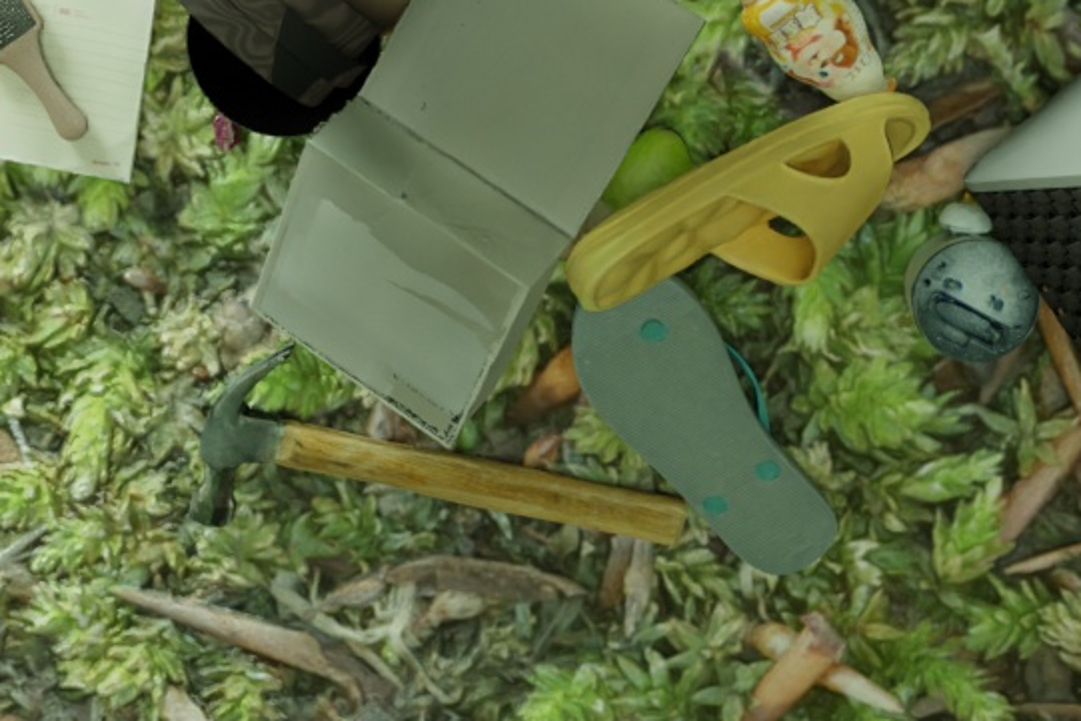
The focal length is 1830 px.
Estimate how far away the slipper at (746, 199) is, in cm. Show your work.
Opposite edges: (572, 293), (930, 119)
Real span across the line of sight ~ 24.7 cm
Apparent span = sqrt((930 - 572)**2 + (293 - 119)**2) = 398 px
Depth = focal length * real span / apparent span = 1830 * 24.7 / 398 = 113.6 cm
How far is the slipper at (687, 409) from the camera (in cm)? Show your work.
Opposite edges: (614, 308), (799, 572)
Real span across the line of sight ~ 21.6 cm
Apparent span = sqrt((799 - 614)**2 + (572 - 308)**2) = 322 px
Depth = focal length * real span / apparent span = 1830 * 21.6 / 322 = 122.8 cm
